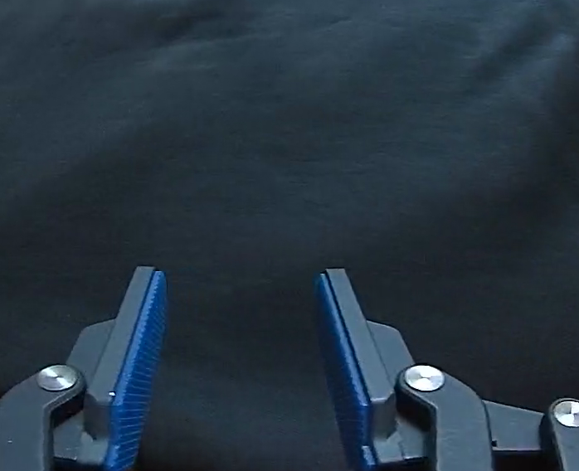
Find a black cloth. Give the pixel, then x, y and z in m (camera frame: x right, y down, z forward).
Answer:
(288, 109), at (0.000, -0.052, 0.218)

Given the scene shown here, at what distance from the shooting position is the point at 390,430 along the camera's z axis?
79mm

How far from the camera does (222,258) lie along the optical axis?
197 mm

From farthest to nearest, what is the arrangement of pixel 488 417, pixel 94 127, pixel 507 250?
pixel 94 127
pixel 507 250
pixel 488 417

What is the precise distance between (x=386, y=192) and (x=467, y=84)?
60mm

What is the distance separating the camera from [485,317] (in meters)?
0.164

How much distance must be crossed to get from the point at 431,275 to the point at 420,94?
0.254ft

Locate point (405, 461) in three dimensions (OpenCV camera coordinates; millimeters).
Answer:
(18, 35, 74)

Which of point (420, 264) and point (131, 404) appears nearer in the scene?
point (131, 404)

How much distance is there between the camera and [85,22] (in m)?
0.276

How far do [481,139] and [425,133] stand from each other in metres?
0.022

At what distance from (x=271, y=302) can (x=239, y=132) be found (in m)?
0.076

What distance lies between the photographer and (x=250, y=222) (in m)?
0.200

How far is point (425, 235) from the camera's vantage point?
182 mm

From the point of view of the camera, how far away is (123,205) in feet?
0.713

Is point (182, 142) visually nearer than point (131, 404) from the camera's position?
No

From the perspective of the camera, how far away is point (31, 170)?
0.237 metres

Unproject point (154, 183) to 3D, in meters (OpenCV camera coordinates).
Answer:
(-0.057, -0.021, 0.218)
